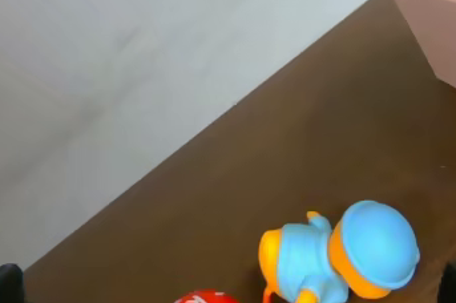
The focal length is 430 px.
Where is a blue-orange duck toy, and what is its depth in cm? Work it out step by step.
Pixel: (321, 262)
Edges: (261, 272), (415, 240)
Apparent size = sqrt((415 - 261)^2 + (272 - 240)^2) = 157 px
Physical size: about 10.2 cm
Depth = focal length * physical size / apparent size = 430 * 10.2 / 157 = 27.9 cm
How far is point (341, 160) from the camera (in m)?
0.40
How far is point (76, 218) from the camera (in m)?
0.67
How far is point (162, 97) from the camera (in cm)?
61.8
